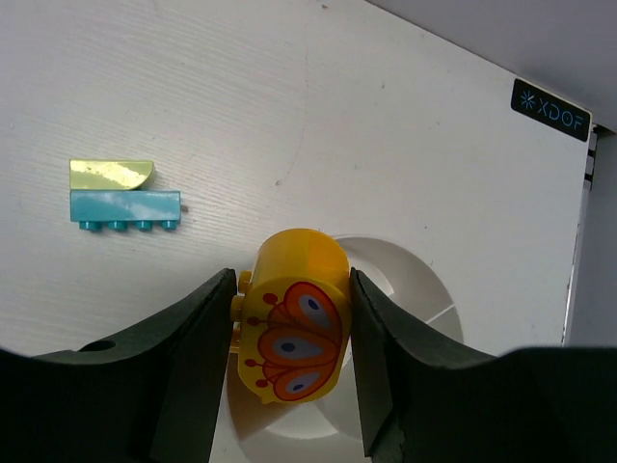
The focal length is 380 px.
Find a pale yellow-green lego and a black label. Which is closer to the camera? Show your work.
Pale yellow-green lego: at (89, 174), depth ~ 22.9 cm
Black label: at (538, 105), depth ~ 38.7 cm
Depths: 22.9 < 38.7
Answer: pale yellow-green lego
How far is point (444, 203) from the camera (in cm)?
34.7
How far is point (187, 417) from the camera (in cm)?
8.7
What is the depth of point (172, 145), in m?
0.274
